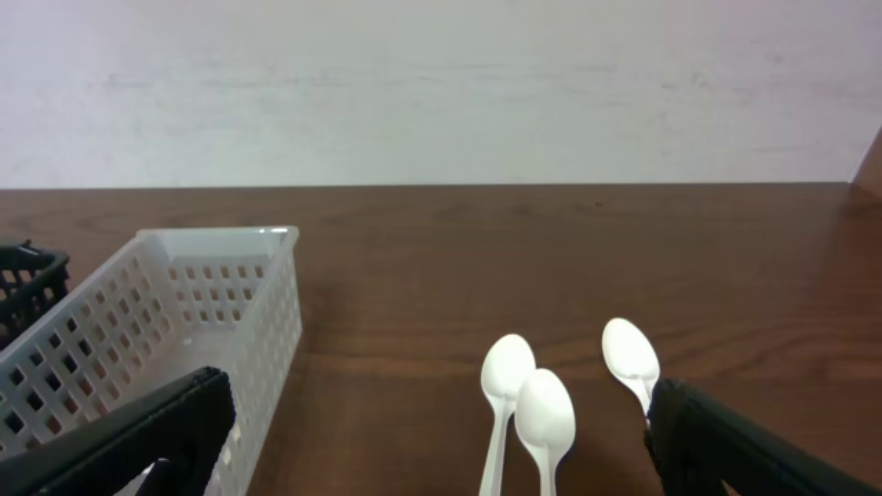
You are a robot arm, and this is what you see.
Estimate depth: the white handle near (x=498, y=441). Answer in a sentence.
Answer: The white handle near (x=498, y=441) sits about 28 centimeters away.
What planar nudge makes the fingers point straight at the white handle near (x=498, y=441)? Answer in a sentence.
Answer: Move the gripper 4 centimeters right and 16 centimeters down.
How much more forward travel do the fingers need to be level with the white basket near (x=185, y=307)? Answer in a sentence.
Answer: That'd be 23 centimeters.
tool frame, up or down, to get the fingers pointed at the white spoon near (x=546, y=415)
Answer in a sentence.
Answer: In gripper coordinates, pointing straight at the white spoon near (x=546, y=415) requires the gripper to move down.
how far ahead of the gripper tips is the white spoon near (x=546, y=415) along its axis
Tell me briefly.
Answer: 14 centimeters from the fingertips.
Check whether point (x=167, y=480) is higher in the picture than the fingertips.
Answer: No.
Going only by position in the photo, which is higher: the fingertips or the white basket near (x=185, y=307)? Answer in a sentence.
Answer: In the photo, the white basket near (x=185, y=307) appears higher than the fingertips.
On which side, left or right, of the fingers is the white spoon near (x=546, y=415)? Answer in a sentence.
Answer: Pretty sure it's right.
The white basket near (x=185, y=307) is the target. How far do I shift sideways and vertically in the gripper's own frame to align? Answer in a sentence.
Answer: The alignment correction needed for the white basket near (x=185, y=307) in the tool frame is 20 centimeters left and 12 centimeters down.
